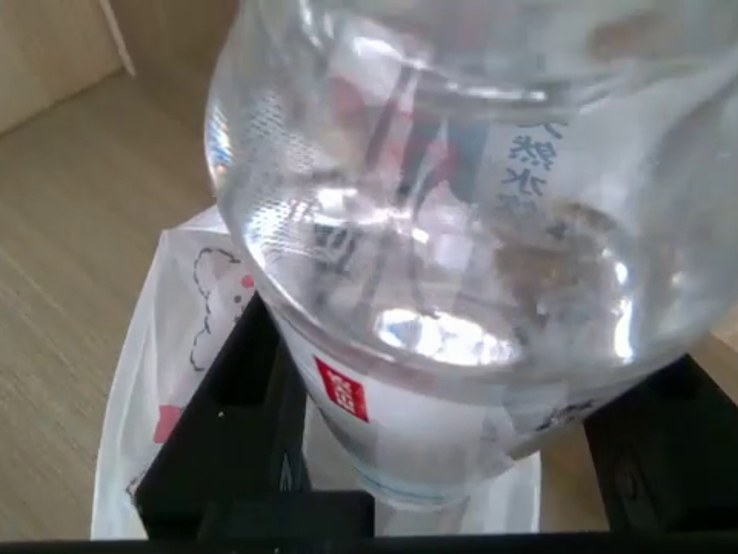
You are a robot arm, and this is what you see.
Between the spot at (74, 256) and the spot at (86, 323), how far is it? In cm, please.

5.9 centimetres

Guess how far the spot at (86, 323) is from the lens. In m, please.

0.364 metres

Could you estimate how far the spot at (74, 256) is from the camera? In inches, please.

15.3 inches

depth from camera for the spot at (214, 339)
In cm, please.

35.6 centimetres

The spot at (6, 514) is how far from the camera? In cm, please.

30.6 centimetres

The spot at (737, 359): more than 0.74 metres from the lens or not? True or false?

False

